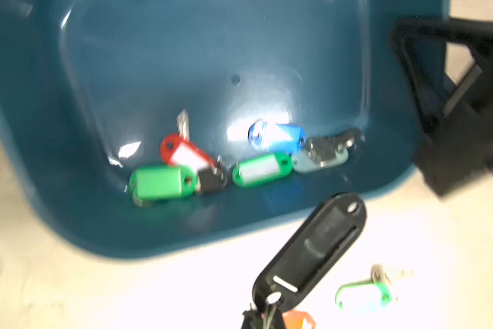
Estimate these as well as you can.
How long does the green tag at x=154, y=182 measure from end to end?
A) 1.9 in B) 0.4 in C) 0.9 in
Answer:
A) 1.9 in
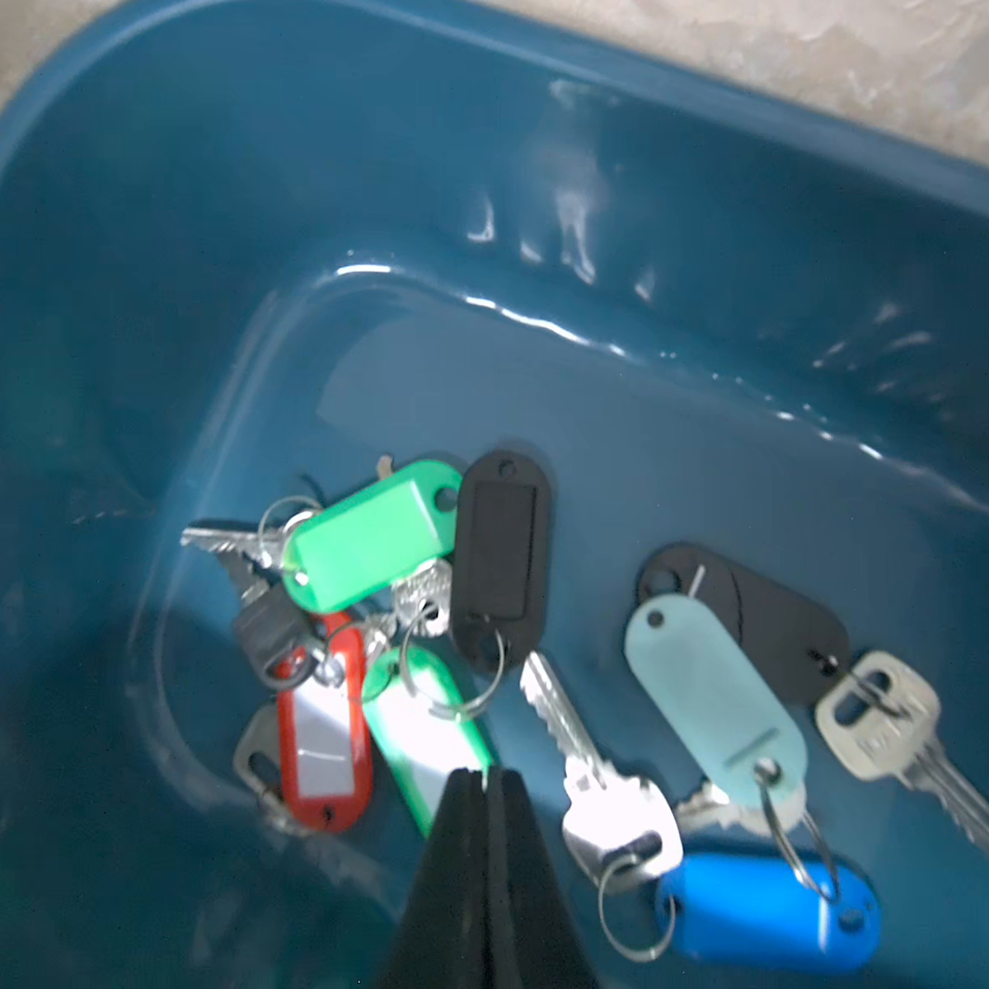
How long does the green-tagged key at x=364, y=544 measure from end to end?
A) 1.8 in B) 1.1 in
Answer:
A) 1.8 in
